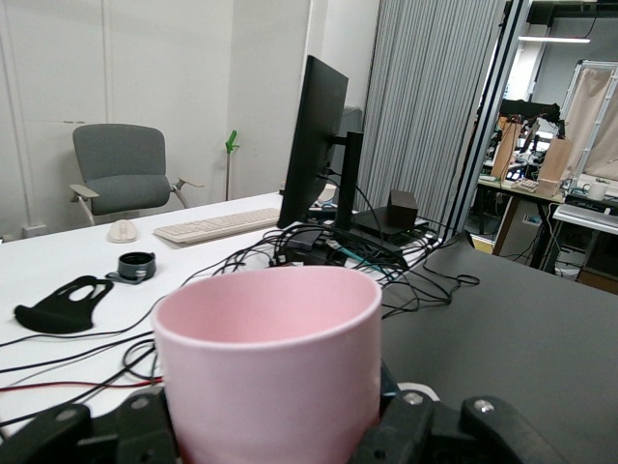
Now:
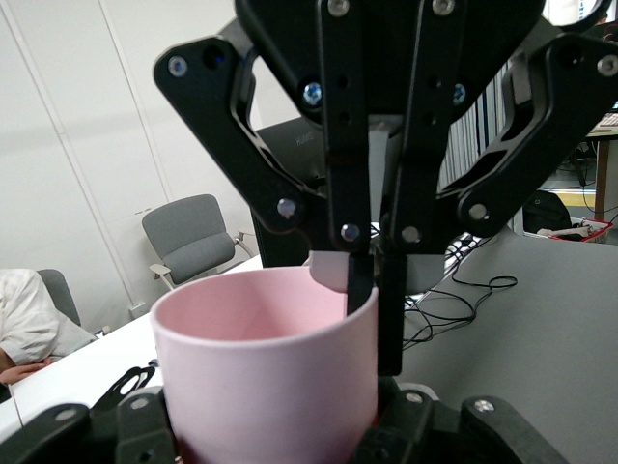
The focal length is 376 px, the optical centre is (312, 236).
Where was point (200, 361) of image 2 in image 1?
moved
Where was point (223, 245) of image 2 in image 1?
[158, 188]
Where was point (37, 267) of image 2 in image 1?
out of view
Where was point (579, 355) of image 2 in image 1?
[541, 345]
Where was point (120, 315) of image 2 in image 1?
[9, 232]
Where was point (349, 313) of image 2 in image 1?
moved
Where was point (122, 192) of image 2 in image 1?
[55, 92]
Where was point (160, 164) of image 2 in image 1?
[110, 78]
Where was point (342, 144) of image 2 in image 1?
moved
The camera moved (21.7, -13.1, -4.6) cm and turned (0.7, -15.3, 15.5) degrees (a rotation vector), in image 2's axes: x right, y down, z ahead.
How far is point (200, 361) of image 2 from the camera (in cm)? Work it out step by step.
In image 1: it moved, so can't triangulate
Estimated depth ≈ 8.7 cm
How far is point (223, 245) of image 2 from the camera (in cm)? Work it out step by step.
In image 1: (158, 188)
Lens distortion: small
Without the rotation = (158, 188) rotated by (-0.7, 15.3, -15.5) degrees = (259, 223)
Shift in x = 259 − 223 = 36 px
Pixels from centre = 259 − 312 = -53 px
Depth = (focal length × move right − pixels from centre × move ahead) ÷ shift = (376 × 21.7 − (-53) × (-4.6)) ÷ 36 = (8159.2 − 243.8) ÷ 36 = 7915.4 ÷ 36 = 219.9 cm
